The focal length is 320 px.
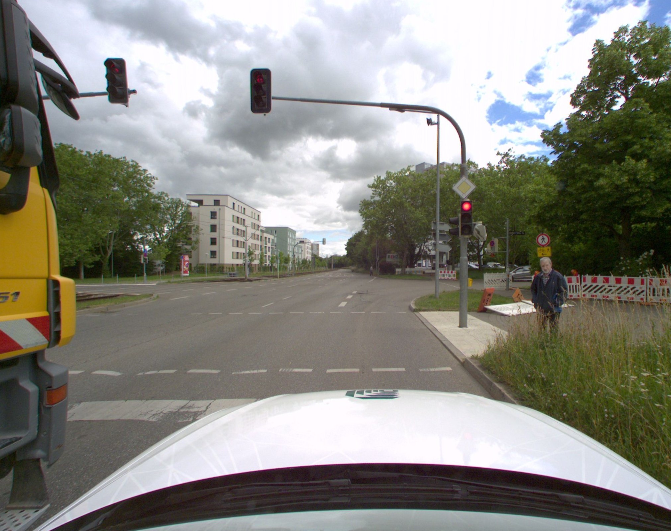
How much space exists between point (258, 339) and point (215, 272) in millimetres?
66322

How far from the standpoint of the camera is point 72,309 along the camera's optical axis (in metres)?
1.93

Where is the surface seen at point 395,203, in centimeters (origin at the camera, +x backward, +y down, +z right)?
(-4102, -788, 781)

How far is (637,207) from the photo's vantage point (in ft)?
40.8

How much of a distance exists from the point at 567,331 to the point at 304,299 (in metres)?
12.8

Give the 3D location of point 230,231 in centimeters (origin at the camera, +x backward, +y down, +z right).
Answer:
(-7772, -766, -2393)

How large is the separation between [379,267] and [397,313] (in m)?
40.6

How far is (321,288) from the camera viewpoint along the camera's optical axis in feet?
77.5

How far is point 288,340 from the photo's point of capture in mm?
7043

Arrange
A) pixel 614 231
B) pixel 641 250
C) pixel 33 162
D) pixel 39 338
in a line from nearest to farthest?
pixel 33 162, pixel 39 338, pixel 641 250, pixel 614 231

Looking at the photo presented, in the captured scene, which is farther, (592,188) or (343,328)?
(592,188)

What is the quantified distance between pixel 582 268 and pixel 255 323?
16.3 metres

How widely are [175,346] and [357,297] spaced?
10294 millimetres

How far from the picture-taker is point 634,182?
1100cm

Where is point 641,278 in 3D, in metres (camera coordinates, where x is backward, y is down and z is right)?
(-11.48, 0.50, 11.97)

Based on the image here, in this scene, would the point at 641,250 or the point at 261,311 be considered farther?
the point at 641,250

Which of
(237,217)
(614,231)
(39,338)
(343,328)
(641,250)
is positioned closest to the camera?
(39,338)

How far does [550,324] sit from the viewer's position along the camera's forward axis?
421 centimetres

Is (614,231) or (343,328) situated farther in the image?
(614,231)

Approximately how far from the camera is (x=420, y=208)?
44.2m

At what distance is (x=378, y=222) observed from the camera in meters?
42.9

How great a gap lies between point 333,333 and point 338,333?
0.14 m

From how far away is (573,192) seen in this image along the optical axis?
1418 centimetres
